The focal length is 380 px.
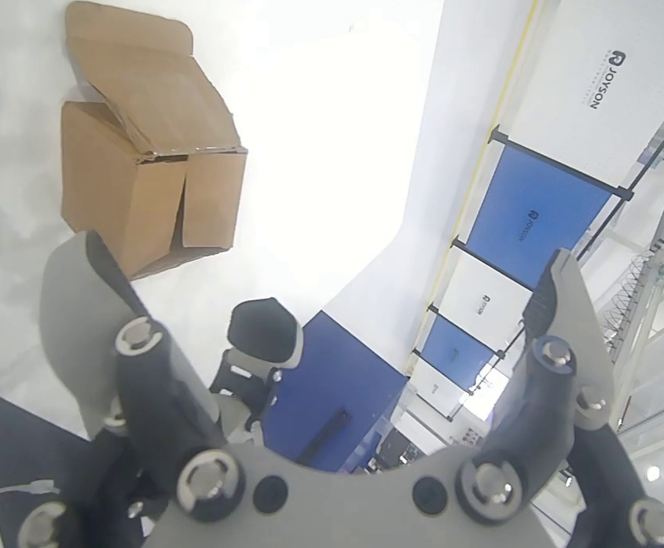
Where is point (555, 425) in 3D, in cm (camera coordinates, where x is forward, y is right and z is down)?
(7.2, 4.3, 2.9)

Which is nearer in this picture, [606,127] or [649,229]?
[606,127]

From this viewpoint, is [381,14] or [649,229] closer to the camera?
[381,14]

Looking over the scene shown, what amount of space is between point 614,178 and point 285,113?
320.4 cm

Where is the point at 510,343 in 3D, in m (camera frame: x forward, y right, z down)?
(4.511, 2.157, 0.849)

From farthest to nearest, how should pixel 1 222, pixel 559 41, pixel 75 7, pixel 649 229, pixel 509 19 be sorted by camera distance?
pixel 649 229
pixel 559 41
pixel 509 19
pixel 1 222
pixel 75 7

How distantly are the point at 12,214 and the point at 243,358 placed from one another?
172mm

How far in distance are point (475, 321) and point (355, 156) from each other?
460.0cm

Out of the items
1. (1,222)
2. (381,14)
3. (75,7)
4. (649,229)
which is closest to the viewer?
(75,7)

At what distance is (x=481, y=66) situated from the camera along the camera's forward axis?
2245 mm

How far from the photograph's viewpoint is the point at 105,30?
0.669 ft

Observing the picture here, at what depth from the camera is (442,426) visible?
6322mm

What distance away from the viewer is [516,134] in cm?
299.2

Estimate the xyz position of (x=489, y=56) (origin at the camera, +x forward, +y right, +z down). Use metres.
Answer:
(2.249, 1.023, -1.414)

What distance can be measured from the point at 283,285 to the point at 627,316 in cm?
652.1

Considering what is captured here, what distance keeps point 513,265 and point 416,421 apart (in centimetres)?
360.9

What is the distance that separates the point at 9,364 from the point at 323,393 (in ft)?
1.708

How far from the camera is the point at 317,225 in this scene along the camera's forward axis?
527 millimetres

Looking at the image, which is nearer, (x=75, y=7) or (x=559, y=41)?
(x=75, y=7)

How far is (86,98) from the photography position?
22.5 centimetres

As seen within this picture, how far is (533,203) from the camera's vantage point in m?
3.247

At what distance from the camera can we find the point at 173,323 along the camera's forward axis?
417 millimetres

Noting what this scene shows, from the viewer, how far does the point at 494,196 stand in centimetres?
348.1
